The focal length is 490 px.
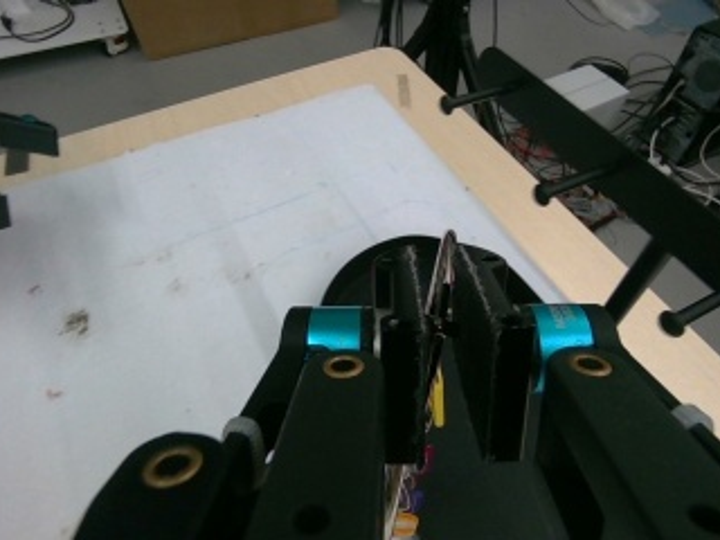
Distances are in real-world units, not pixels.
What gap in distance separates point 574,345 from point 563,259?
14.03 inches

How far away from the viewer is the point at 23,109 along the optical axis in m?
1.574

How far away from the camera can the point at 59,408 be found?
1.088 ft

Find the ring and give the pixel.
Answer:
(448,262)

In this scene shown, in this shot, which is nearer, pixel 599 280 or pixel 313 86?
pixel 599 280

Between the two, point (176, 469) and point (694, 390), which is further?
point (694, 390)

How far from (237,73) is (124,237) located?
1.431m

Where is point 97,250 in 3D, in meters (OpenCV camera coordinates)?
(-0.215, -0.016, 0.412)

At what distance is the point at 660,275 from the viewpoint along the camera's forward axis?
118.9cm

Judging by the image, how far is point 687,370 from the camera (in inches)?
13.98

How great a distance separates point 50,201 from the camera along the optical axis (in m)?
0.449

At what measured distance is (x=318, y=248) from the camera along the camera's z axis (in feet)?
1.334

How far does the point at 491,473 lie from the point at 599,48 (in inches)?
78.67

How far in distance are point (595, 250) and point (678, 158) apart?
125.5 cm

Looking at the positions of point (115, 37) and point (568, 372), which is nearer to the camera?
point (568, 372)

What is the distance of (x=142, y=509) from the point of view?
4.9 cm

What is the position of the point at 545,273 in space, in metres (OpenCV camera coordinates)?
(0.152, 0.003, 0.393)

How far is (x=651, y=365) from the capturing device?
356 mm
